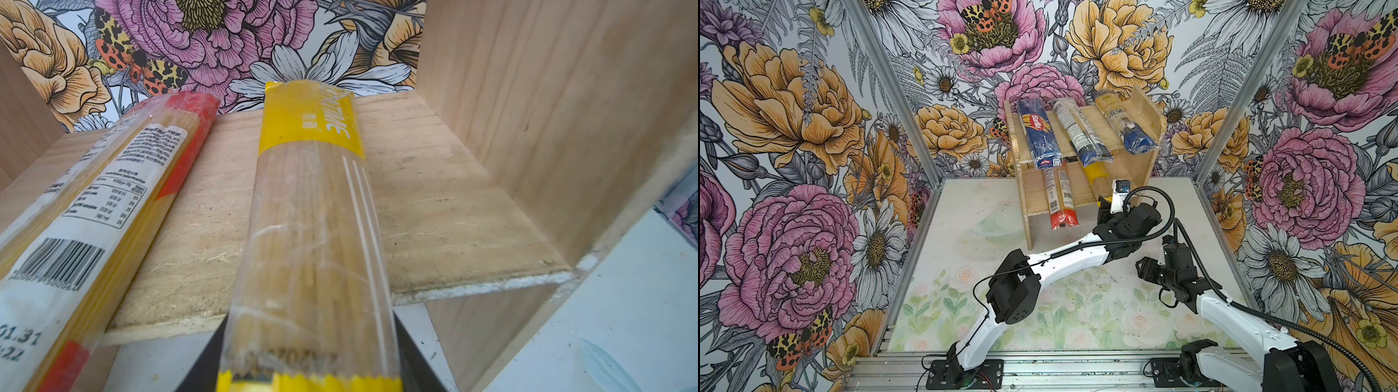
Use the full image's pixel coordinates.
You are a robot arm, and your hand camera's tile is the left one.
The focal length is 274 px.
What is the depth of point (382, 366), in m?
0.064
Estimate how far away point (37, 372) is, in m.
0.102
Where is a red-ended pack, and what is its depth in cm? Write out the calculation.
Location: (99, 194)
Endpoints: (15, 221), (128, 286)
Span in pixels = sqrt((128 - 15)**2 + (286 - 221)**2) = 130 px
True span ~ 6.9 cm
Distance = focal length * true span / span in pixels = 274 * 6.9 / 130 = 14.5 cm
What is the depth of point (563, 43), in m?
0.125
